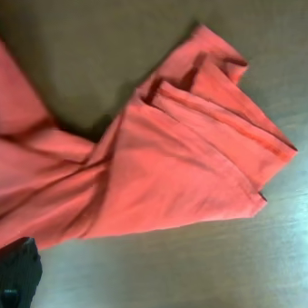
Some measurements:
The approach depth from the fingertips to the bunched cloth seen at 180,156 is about 18.1 centimetres.
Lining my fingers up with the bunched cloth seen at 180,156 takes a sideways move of 0.2 centimetres right.
